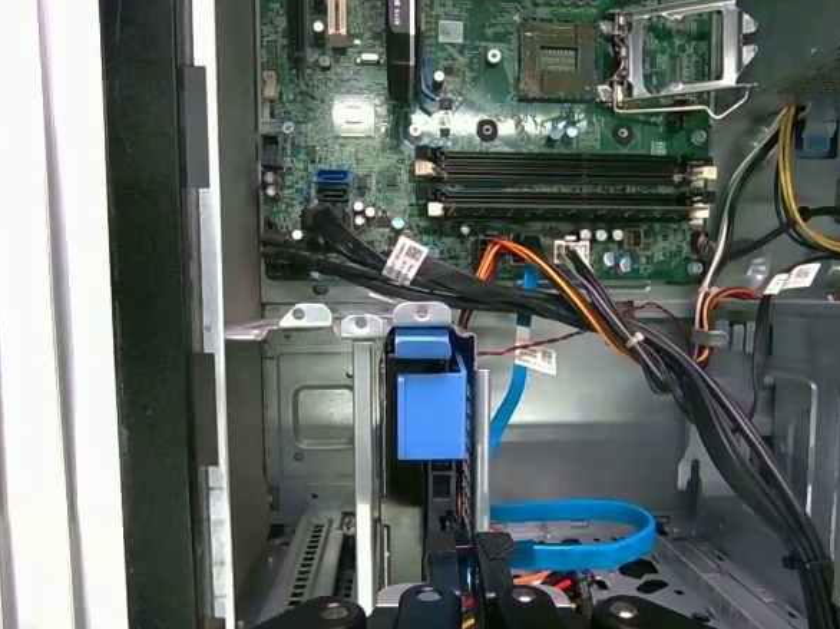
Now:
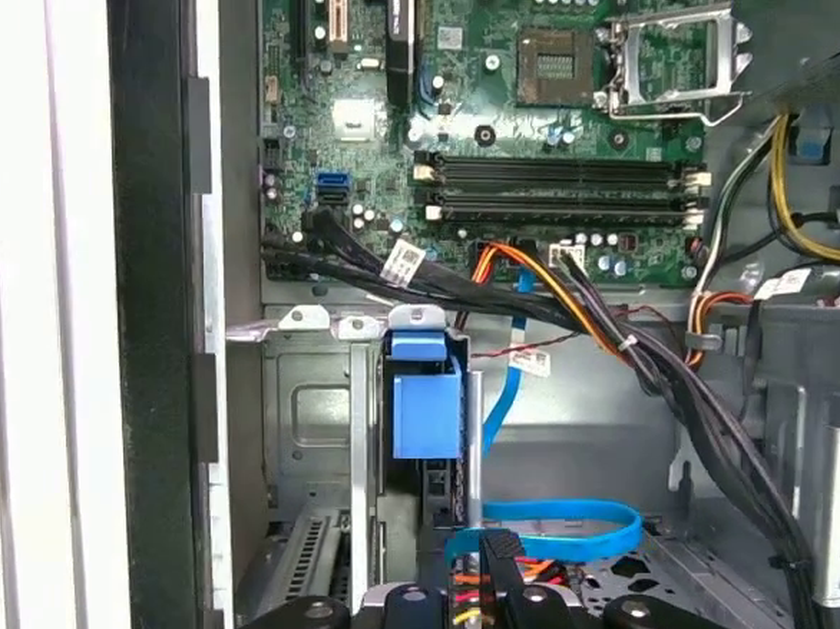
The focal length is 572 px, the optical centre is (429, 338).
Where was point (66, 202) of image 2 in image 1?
[62, 201]
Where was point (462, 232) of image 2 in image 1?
[464, 229]
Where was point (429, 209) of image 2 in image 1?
[431, 206]
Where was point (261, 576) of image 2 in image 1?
[263, 581]
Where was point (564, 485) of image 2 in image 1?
[569, 484]
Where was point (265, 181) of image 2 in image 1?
[264, 178]
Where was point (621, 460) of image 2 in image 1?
[627, 459]
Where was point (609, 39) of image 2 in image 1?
[613, 31]
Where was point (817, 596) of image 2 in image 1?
[835, 598]
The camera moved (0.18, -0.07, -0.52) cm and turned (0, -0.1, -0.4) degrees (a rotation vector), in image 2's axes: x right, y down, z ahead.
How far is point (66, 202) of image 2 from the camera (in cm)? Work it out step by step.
Match in image 1: (62, 201)
Lens distortion: small
Corrected for the turn = (62, 201) rotated by (0, 0.1, 0.4) degrees = (64, 199)
Disparity in y = 199 - 202 = -3 px, too small to triangulate
Depth by eye ~ 31.7 cm
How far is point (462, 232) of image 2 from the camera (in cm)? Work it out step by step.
Match in image 1: (464, 229)
Lens distortion: small
Corrected for the turn = (464, 229) rotated by (0, 0.1, 0.4) degrees = (466, 229)
Disparity in x = 466 - 462 = 4 px, too small to triangulate
Depth by eye ~ 30.3 cm
